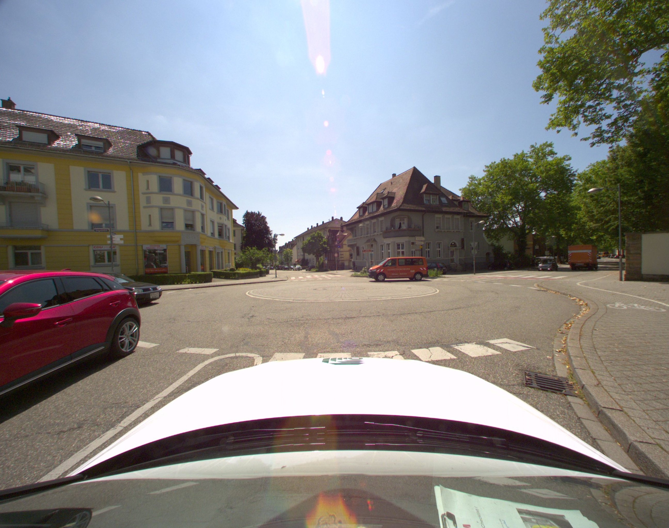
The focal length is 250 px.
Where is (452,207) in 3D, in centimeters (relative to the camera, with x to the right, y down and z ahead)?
(1604, -769, 3544)

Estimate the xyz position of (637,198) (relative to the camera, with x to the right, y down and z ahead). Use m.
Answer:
(17.87, -3.79, 15.02)

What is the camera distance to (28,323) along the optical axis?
9.06 feet

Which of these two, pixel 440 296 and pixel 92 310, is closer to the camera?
pixel 92 310

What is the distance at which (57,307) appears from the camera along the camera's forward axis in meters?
2.96

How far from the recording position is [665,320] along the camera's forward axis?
18.1ft

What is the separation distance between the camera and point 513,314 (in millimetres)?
6811

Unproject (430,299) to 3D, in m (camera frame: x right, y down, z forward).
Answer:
(3.39, 1.35, 9.33)

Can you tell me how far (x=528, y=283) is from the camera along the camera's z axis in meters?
15.0

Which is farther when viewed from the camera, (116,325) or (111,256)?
(111,256)

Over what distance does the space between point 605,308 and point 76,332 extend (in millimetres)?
11460

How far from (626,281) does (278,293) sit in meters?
19.6

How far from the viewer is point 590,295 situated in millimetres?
9408

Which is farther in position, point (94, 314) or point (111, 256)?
point (111, 256)

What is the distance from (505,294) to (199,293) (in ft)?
49.8

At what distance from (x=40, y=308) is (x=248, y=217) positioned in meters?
54.6

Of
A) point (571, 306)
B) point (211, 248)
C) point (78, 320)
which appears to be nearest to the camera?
point (78, 320)

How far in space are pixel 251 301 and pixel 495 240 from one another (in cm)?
5313

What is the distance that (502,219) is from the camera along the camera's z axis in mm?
40823

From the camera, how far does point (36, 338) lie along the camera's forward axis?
2807 mm

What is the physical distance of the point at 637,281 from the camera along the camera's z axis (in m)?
14.1

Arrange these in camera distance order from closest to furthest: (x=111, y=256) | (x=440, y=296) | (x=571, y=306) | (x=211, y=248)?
1. (x=571, y=306)
2. (x=440, y=296)
3. (x=111, y=256)
4. (x=211, y=248)

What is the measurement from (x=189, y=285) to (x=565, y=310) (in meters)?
21.3
